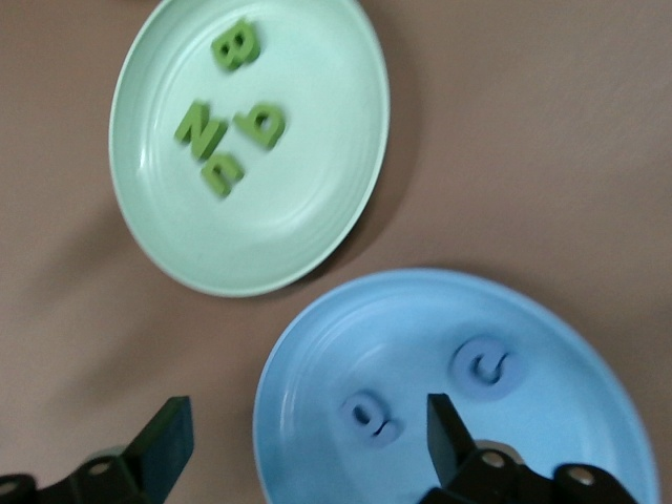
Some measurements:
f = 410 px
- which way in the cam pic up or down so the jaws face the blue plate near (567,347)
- up
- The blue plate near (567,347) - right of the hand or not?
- yes
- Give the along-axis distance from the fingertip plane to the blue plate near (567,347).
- 0.029 meters
